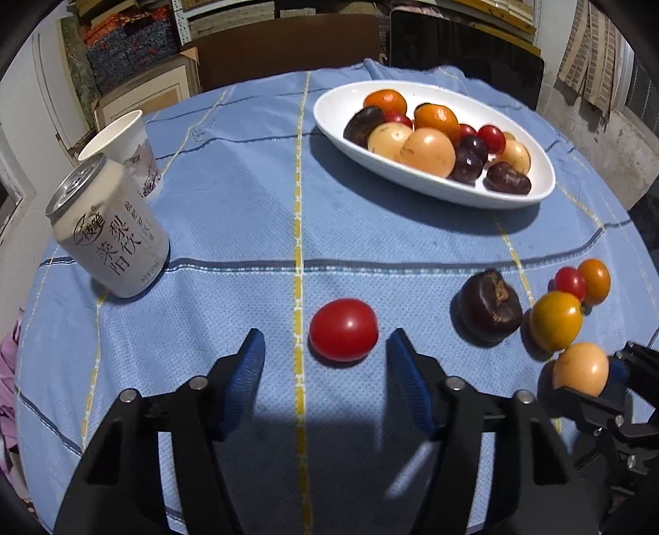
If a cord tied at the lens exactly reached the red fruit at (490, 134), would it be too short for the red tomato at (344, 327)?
No.

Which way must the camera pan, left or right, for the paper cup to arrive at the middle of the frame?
Left.

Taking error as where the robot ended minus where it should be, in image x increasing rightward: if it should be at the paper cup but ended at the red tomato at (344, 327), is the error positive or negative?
Positive.

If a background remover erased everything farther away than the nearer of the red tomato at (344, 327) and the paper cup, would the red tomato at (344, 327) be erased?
No.

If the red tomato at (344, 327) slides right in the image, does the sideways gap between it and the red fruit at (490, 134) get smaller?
Yes.

